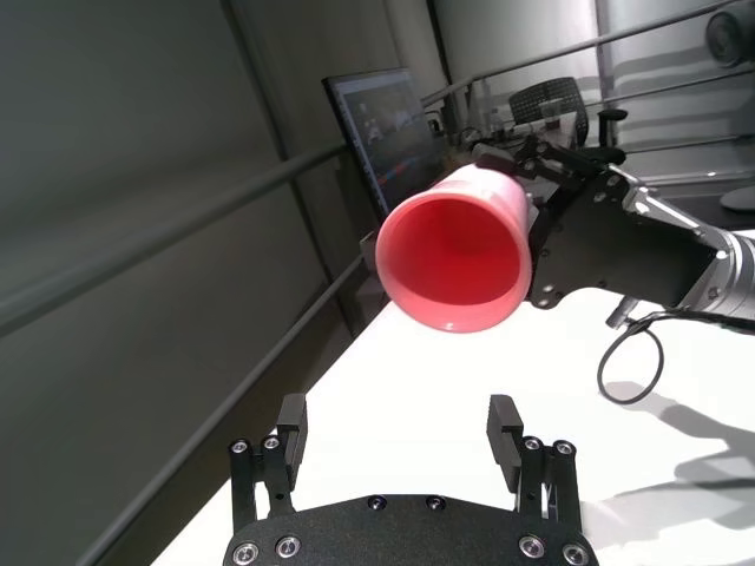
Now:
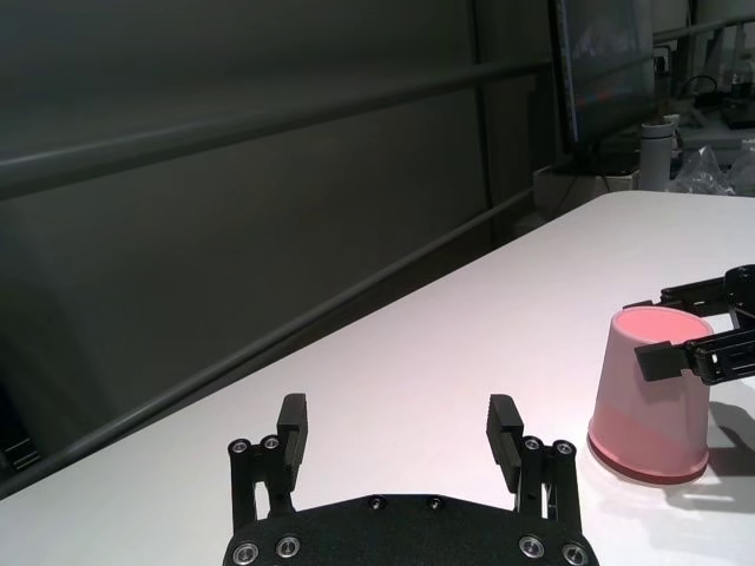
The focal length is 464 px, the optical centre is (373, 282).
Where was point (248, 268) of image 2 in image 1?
[91, 427]
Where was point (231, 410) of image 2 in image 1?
out of view
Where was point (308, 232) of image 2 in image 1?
[153, 364]
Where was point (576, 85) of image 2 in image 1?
[374, 168]
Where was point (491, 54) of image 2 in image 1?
[293, 142]
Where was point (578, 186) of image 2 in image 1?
hidden
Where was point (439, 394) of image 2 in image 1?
hidden
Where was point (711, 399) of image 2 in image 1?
hidden
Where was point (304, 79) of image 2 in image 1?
[110, 211]
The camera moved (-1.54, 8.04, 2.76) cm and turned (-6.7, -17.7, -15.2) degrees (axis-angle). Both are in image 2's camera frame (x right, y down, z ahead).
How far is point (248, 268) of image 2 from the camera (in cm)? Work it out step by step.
Same point in image 1: (91, 427)
Lens distortion: small
Without the rotation = (91, 427) rotated by (6.7, 17.7, 15.2) degrees = (247, 306)
Disparity in y = 306 − 268 = 38 px
Pixels from centre = 306 − 282 = 24 px
Depth = (focal length × move down − pixels from centre × move ahead) / disparity = (464 × 8.04 − 24 × 2.76) / 38 = (3730.56 − 66.24) / 38 = 3664.32 / 38 = 96.4 cm
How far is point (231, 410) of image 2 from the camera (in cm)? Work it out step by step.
Same point in image 1: out of view, so can't triangulate
Depth by eye ≈ 41.5 cm
